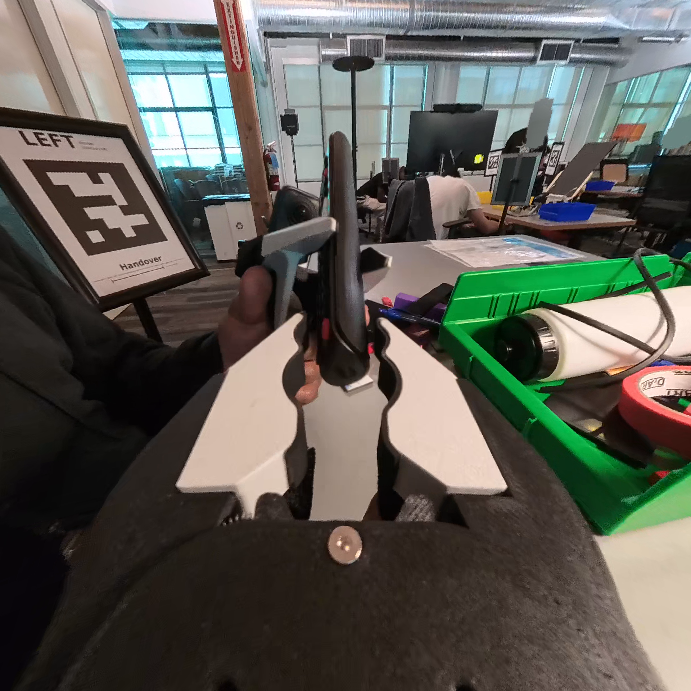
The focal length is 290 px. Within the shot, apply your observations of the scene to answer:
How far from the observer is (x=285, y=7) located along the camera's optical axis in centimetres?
355.1

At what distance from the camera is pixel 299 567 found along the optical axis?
0.048 metres

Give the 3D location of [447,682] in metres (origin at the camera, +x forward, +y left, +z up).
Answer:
(0.038, -0.013, -0.044)

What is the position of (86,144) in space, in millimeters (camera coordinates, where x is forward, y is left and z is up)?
(508, 453, 353)

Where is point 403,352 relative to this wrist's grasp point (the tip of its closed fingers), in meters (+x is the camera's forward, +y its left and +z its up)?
(-0.045, -0.024, -0.017)

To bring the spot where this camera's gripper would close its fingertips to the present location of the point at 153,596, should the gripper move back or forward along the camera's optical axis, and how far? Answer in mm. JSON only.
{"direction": "back", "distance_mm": 109}

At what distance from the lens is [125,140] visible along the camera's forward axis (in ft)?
1.849

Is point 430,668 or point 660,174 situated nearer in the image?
point 430,668

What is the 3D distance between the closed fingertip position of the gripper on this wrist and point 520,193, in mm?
2352

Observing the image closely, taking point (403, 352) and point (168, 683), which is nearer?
point (168, 683)

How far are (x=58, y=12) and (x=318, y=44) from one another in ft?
12.093

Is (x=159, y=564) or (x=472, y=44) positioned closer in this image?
(x=159, y=564)

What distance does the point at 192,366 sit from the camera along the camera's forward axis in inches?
11.44

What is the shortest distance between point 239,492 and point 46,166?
0.673 meters

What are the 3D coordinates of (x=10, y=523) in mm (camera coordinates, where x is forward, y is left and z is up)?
(170, 197, -104)

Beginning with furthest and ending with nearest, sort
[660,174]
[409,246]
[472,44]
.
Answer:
1. [472,44]
2. [660,174]
3. [409,246]

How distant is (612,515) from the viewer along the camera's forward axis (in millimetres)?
150

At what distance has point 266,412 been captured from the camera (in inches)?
3.19

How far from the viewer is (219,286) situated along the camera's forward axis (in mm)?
3075

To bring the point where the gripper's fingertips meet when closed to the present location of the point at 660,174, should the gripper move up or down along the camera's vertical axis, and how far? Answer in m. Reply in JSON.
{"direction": "up", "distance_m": 1.629}

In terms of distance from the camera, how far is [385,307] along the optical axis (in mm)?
439

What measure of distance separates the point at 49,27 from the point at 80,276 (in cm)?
310.4

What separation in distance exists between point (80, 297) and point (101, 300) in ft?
0.587

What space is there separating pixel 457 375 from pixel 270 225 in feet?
0.800

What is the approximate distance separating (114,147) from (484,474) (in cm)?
77.9

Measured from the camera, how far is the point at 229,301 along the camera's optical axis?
106.51 inches

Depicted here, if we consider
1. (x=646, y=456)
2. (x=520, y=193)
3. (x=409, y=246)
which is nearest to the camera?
(x=646, y=456)
